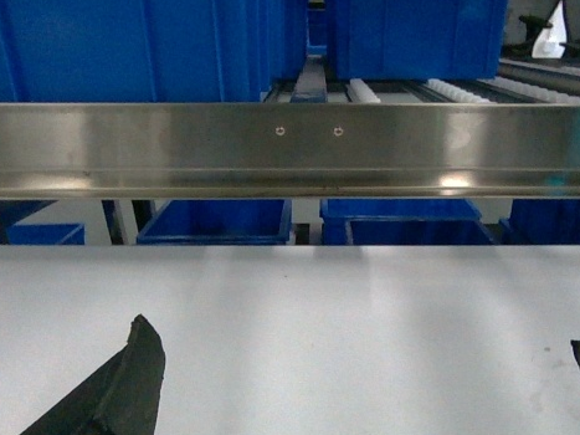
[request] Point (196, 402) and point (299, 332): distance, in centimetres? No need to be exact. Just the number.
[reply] 12
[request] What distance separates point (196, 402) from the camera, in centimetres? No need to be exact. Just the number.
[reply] 41
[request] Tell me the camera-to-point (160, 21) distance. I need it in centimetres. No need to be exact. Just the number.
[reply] 49
